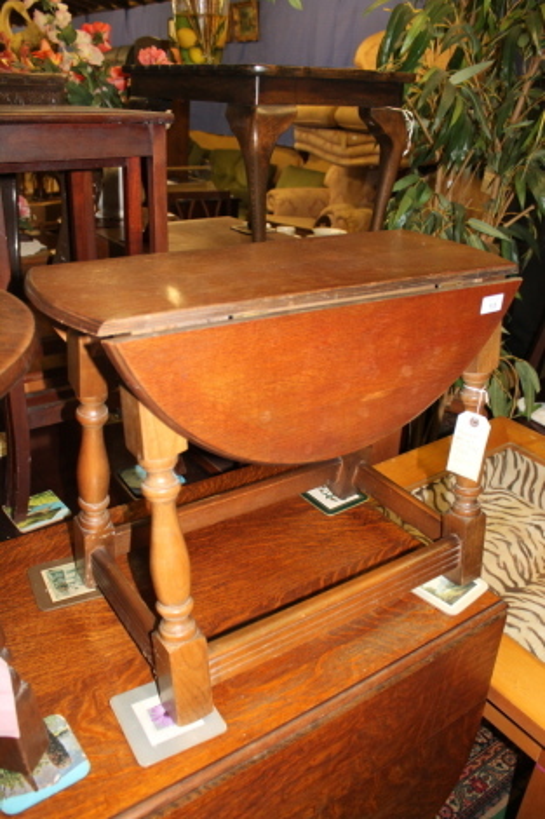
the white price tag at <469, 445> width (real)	0.04 metres
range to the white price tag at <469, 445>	1.33 metres
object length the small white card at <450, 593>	0.09 metres
